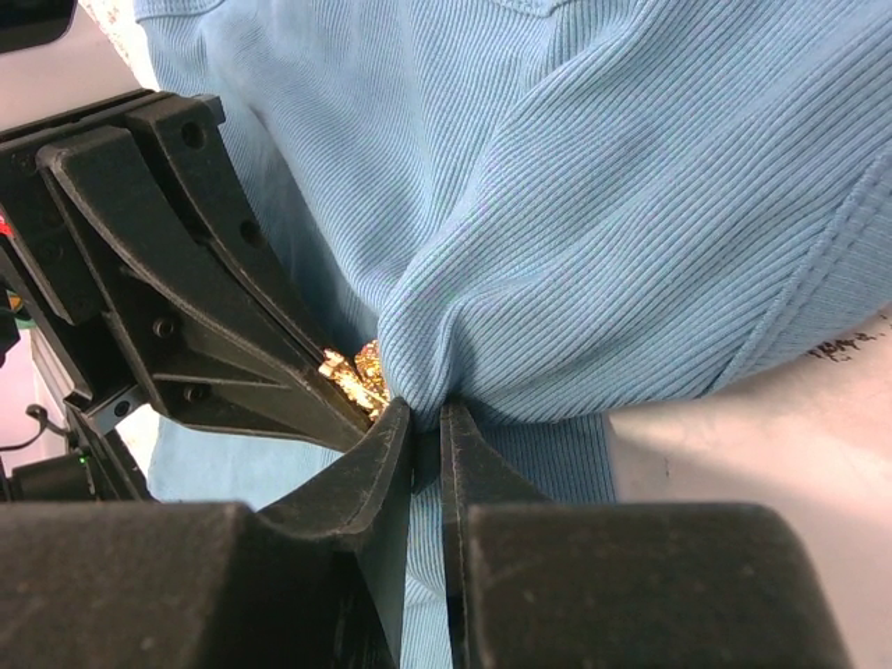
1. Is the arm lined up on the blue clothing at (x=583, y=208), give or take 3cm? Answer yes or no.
No.
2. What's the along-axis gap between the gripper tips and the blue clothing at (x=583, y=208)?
The blue clothing at (x=583, y=208): 0.5in.
